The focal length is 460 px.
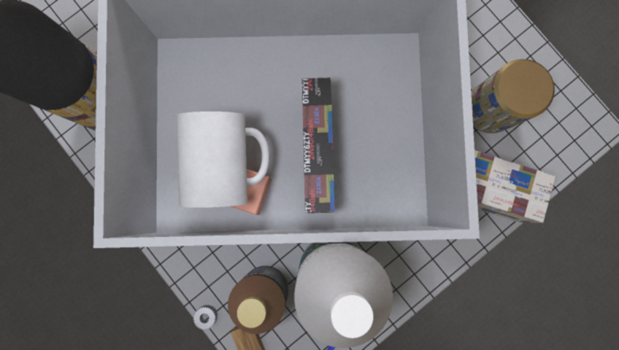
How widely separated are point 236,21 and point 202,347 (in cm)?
96.5

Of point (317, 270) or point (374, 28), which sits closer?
point (317, 270)

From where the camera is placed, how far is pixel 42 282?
4.189ft

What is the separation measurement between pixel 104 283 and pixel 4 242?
310mm

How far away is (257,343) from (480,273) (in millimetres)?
874

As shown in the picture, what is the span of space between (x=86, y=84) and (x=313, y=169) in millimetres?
270

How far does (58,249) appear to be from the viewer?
1.285 m

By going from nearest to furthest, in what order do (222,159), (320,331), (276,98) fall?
(320,331)
(222,159)
(276,98)

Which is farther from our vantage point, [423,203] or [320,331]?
[423,203]

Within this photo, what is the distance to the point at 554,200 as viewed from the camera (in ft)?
4.273

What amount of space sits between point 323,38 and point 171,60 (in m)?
0.223

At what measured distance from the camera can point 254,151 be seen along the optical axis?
0.649 m

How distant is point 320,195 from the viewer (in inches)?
21.77

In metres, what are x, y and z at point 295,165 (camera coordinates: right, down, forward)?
(-0.019, -0.013, 0.648)

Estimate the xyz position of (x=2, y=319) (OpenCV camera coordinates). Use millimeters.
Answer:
(-853, 401, 1267)

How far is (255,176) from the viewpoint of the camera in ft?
1.900

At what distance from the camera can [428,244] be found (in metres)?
0.641

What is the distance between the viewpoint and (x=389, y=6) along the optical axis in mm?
580

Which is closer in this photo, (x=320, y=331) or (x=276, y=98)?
(x=320, y=331)

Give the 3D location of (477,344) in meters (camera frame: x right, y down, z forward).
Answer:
(0.467, 0.471, 1.265)

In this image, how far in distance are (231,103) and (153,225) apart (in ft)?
0.667

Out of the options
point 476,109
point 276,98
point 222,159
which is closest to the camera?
point 222,159

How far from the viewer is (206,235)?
473 millimetres
